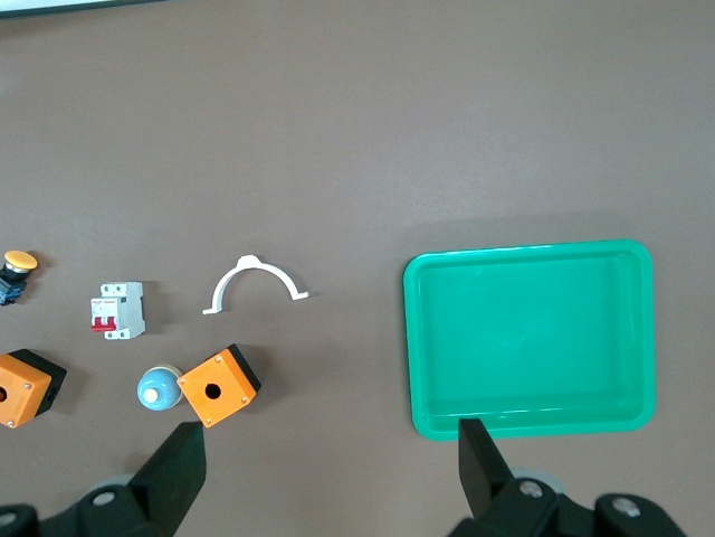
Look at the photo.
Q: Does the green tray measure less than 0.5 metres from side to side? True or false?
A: true
